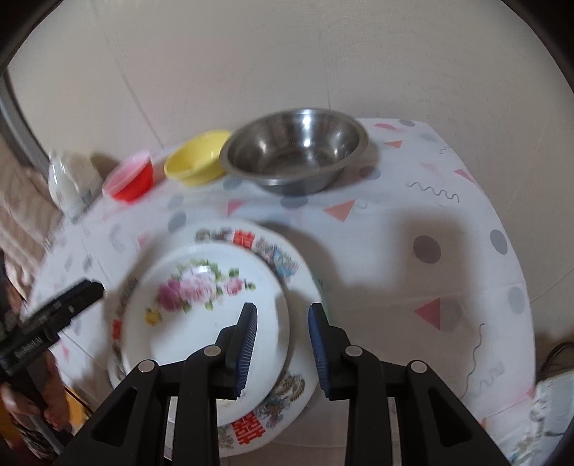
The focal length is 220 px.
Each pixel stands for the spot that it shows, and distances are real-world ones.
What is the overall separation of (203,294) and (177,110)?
0.40 meters

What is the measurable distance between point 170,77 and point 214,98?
107mm

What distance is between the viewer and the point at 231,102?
13.68 inches

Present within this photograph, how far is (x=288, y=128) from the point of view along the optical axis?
281mm

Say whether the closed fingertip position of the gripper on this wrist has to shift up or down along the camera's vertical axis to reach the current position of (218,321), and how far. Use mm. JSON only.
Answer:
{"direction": "down", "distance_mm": 23}

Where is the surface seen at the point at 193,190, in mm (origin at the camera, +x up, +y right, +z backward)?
(87, -132, -299)

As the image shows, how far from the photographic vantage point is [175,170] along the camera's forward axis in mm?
298

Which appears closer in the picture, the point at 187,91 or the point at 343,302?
the point at 343,302

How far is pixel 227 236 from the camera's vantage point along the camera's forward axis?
189mm

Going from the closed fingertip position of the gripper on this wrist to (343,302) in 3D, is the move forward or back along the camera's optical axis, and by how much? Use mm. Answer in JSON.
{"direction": "forward", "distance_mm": 42}

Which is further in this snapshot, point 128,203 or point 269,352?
point 128,203

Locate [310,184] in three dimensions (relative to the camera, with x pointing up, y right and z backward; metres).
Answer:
(0.067, 0.028, -0.219)

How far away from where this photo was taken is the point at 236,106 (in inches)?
14.03

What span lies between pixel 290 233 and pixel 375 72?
0.34 m

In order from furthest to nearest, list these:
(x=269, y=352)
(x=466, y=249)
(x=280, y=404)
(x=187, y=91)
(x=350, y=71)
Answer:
(x=187, y=91)
(x=350, y=71)
(x=466, y=249)
(x=269, y=352)
(x=280, y=404)

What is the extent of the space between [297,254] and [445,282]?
0.14 m

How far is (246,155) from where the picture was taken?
0.27 m

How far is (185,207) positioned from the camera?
0.28 m

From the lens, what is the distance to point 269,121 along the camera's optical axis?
0.28 metres

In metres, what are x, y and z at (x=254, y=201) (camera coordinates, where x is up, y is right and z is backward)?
(0.057, -0.034, -0.256)

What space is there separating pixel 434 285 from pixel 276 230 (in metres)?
0.16

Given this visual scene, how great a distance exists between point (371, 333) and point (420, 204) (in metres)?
0.15

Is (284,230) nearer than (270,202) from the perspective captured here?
Yes

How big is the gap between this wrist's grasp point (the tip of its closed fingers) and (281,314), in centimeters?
1.4

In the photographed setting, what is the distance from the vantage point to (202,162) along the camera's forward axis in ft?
1.10

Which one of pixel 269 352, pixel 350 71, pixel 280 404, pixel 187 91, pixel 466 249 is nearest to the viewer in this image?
pixel 280 404

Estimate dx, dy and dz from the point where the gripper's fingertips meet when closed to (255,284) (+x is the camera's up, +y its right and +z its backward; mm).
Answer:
(10, -22, -35)
